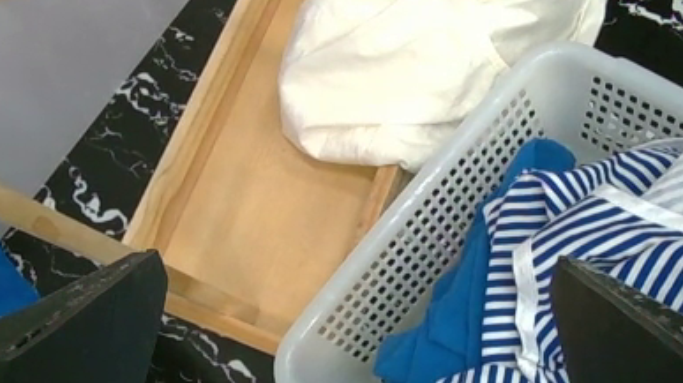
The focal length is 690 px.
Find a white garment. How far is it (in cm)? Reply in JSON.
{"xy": [399, 50], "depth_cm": 59.3}
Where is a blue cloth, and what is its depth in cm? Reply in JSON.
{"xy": [422, 355], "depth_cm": 46.6}
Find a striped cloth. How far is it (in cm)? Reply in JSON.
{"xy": [637, 214], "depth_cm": 40.7}
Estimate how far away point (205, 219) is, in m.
0.68
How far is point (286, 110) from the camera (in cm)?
63.6
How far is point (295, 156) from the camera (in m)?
0.68
